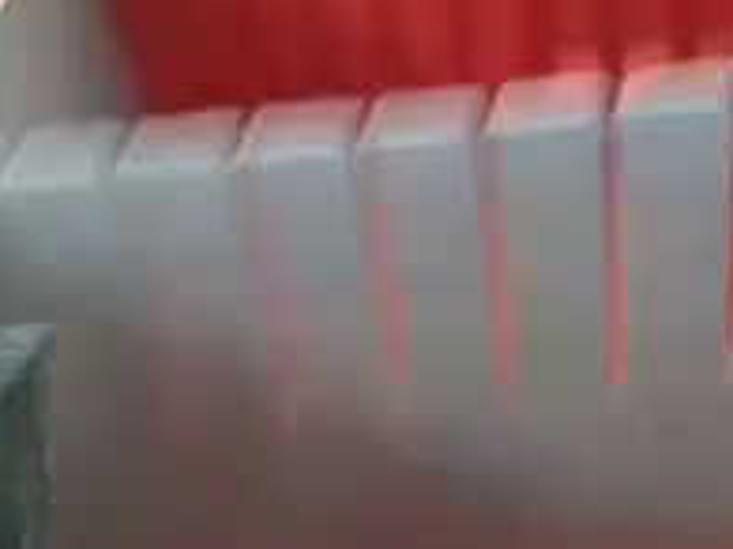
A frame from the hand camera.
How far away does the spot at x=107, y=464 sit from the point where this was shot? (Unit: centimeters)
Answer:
~38.3 centimeters
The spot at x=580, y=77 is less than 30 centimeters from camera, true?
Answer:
nope
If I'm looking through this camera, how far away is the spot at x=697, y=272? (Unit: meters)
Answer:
~0.334 meters
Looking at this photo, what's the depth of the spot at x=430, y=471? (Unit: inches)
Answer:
~15.0 inches
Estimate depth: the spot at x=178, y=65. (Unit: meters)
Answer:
~0.546 meters
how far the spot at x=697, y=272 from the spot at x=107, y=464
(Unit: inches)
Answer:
~7.4 inches
